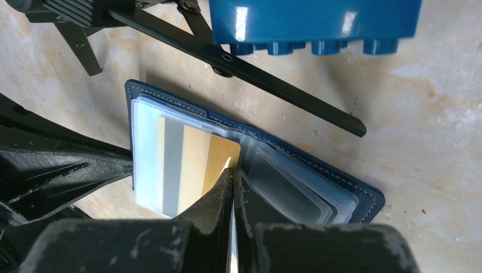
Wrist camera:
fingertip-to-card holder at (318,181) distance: 2.0 in.
